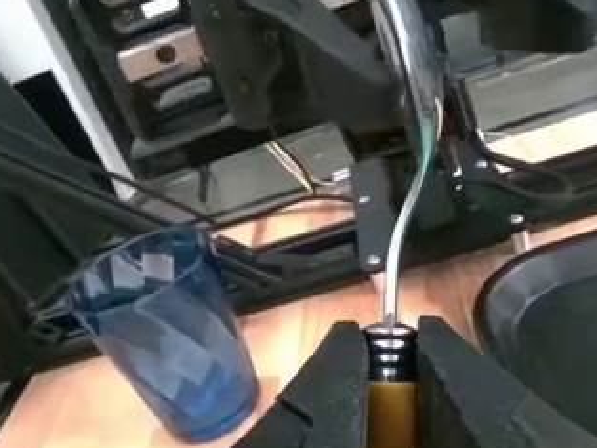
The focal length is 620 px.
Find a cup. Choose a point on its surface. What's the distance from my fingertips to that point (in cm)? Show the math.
Where the fingertips would meet: at (383, 348), depth: about 10.9 cm
Cup: at (149, 305), depth: about 32.5 cm
Forward = object depth - fingertip depth = 32.5 - 10.9 = 21.6 cm
Right of the fingertips: about -10.1 cm
Down from the fingertips: about 1.5 cm
Distance = sqrt(forward^2 + right^2 + down^2) = sqrt(21.6^2 + (-10.1)^2 + 1.5^2) = 23.9 cm
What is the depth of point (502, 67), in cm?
353.4
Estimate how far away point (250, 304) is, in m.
0.49
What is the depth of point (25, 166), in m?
0.44
